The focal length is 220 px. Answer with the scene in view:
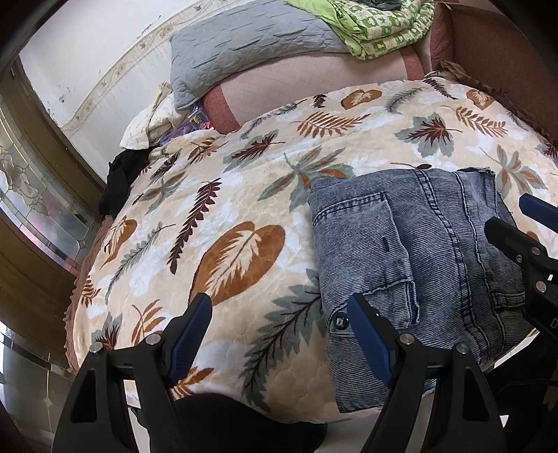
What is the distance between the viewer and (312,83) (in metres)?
0.537

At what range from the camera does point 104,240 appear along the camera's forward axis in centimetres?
52.9

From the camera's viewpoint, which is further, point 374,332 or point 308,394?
point 308,394

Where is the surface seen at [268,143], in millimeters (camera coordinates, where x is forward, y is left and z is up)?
(456, 22, 222)

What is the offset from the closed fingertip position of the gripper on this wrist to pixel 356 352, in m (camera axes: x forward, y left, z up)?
(0.004, -0.058, -0.049)

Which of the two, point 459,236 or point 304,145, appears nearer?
point 459,236

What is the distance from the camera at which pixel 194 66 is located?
482 mm

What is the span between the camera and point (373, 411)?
0.436 ft

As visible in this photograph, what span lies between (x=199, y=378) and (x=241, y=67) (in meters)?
0.781

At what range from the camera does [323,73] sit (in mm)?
510

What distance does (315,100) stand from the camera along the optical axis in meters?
0.542

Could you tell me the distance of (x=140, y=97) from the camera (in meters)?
0.712

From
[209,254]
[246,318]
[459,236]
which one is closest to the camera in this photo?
[459,236]

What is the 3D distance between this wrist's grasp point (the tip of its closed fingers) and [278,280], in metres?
0.102

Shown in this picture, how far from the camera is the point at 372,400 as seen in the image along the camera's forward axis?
10.4cm

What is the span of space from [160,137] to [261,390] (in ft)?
2.775

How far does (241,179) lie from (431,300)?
366 millimetres

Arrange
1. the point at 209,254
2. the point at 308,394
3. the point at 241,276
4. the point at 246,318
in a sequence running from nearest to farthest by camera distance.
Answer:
the point at 308,394
the point at 246,318
the point at 241,276
the point at 209,254

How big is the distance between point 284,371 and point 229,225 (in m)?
0.228

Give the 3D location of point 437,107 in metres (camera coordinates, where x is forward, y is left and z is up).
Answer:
(0.322, -0.372, 0.310)

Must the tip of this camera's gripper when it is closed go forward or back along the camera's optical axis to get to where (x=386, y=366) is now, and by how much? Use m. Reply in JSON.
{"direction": "back", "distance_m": 0.069}

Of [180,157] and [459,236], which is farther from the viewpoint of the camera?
[180,157]

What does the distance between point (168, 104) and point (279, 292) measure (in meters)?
0.769

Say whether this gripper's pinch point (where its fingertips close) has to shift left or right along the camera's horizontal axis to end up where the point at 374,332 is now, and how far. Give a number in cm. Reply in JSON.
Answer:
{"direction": "right", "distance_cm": 4.1}

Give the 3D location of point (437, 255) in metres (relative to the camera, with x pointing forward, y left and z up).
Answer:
(0.120, -0.112, -0.011)

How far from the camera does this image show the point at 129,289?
32.2 centimetres

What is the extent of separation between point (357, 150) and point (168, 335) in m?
0.369
